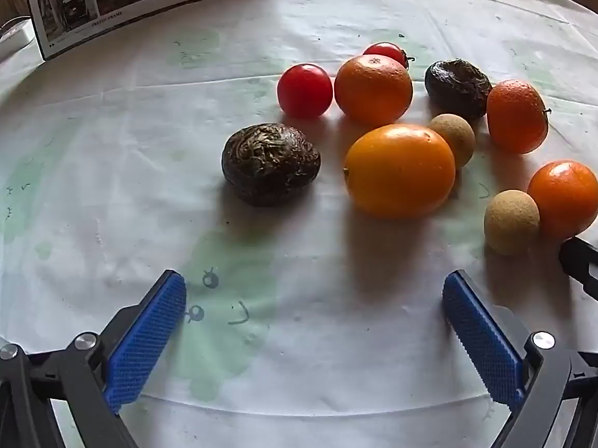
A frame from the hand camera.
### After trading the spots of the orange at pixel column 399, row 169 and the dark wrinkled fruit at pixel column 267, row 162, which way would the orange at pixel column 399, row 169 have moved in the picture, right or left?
left

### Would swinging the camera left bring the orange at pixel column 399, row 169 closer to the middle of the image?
no

